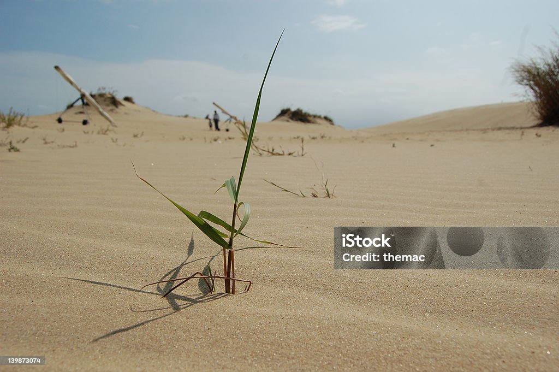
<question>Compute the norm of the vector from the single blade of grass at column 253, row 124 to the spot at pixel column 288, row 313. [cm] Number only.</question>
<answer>26.6</answer>
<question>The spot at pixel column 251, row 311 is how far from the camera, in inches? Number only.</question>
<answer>26.6</answer>
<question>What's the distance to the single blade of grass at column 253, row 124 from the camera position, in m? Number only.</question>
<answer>0.590</answer>
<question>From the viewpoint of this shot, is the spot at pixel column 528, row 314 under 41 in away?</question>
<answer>yes</answer>
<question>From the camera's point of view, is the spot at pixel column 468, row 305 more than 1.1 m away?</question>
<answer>no</answer>
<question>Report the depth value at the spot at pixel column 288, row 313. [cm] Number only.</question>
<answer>67.0</answer>
